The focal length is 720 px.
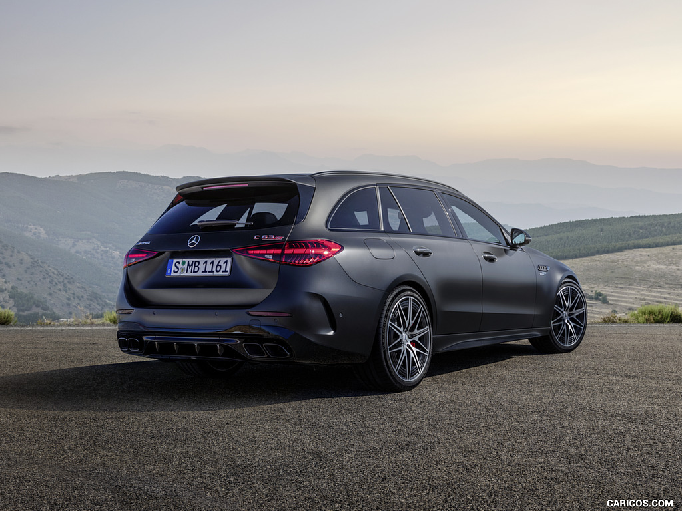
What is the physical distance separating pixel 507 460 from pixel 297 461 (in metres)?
1.07

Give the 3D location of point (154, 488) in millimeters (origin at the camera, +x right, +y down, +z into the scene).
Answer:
(-836, 1049, 3229)

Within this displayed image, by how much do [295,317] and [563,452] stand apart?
197 centimetres

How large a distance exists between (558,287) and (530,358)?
912 millimetres

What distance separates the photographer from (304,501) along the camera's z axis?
9.99 feet

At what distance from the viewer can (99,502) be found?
9.96ft

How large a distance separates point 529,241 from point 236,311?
3.66 m

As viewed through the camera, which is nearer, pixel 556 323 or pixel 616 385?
pixel 616 385

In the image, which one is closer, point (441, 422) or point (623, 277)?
point (441, 422)

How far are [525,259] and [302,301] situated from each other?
3362 millimetres

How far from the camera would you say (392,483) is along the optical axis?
3.28 metres

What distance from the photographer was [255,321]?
4.96 metres

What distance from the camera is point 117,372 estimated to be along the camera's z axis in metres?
6.61

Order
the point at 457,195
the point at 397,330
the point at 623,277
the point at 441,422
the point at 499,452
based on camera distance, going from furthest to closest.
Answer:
1. the point at 623,277
2. the point at 457,195
3. the point at 397,330
4. the point at 441,422
5. the point at 499,452

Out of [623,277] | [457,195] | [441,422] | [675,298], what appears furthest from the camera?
[623,277]

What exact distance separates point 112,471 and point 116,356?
4663 millimetres

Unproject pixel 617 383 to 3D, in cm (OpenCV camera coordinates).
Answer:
(228, 105, 591)

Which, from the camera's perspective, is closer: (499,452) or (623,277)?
(499,452)

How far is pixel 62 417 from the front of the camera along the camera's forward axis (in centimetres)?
472

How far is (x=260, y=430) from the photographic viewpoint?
4.32 metres

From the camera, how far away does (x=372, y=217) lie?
227 inches

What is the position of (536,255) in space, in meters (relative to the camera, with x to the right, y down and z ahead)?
(2.11, 0.00, 7.76)

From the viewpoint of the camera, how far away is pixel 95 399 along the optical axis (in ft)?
17.5
